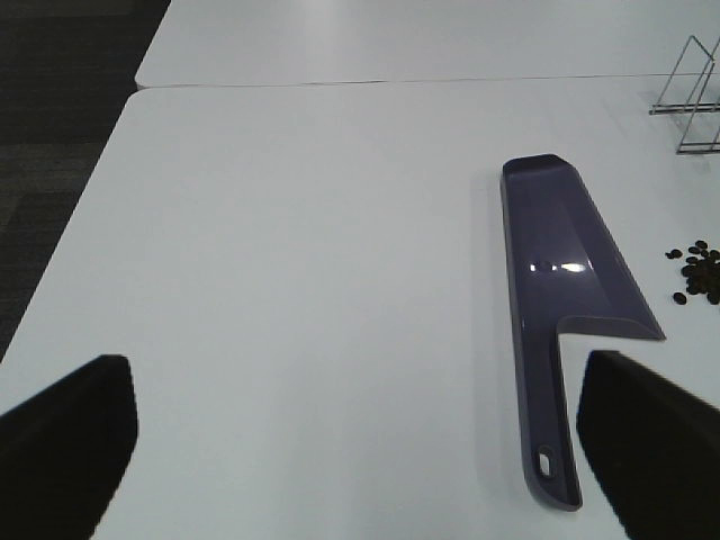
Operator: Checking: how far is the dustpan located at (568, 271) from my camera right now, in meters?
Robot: 0.454 m
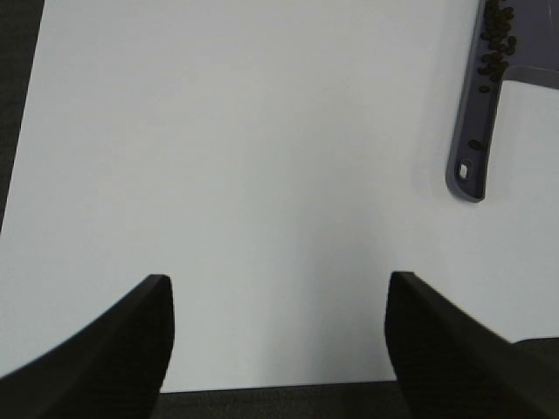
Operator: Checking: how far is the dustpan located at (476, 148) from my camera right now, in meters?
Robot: 0.383 m
